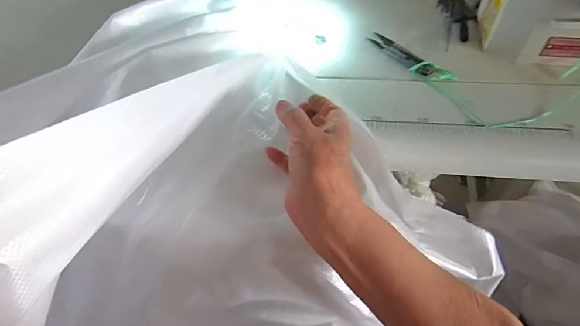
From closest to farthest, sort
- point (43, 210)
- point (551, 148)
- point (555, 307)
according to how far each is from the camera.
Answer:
point (43, 210) < point (551, 148) < point (555, 307)

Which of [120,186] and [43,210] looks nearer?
[43,210]

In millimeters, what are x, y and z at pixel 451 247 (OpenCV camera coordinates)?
(152, 79, 354)

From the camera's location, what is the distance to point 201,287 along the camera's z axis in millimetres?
423

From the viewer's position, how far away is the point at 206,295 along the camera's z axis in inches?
16.62

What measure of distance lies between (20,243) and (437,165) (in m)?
0.36

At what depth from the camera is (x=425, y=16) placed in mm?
504

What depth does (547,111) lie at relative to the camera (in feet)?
1.31

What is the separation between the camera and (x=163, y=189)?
0.35 metres

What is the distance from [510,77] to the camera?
43.5 cm

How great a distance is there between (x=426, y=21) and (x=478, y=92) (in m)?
0.13

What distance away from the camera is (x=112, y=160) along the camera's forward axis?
251 millimetres

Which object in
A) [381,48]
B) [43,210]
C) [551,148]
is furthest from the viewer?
[381,48]

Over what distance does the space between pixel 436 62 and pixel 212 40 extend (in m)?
0.26

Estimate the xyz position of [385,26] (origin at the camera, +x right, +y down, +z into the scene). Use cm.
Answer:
(12.8, -18.1, 50.0)

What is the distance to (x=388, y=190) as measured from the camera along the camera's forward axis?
37.5 cm

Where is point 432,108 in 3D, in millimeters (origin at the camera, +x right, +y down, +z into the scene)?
(158, -61, 417)

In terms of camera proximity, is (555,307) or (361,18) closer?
(361,18)

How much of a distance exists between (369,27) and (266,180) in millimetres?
275

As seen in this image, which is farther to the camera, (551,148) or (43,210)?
(551,148)

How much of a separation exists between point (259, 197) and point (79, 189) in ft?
0.52

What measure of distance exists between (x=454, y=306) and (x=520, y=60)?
0.33m

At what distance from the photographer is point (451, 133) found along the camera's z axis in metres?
0.40
